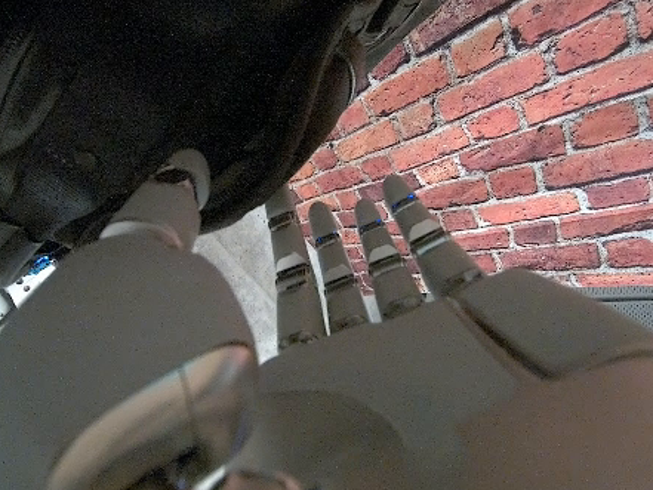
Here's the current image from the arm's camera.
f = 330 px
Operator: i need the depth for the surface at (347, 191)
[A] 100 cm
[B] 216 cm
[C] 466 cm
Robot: [A] 100 cm
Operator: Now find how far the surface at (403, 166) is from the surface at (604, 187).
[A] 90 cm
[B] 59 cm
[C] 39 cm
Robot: [C] 39 cm
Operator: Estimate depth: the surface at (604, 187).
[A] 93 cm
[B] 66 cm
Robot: [B] 66 cm
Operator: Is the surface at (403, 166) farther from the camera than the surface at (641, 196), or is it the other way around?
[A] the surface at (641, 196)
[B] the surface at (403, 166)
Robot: [B] the surface at (403, 166)
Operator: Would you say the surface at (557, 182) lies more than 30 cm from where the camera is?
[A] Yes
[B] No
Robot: [A] Yes
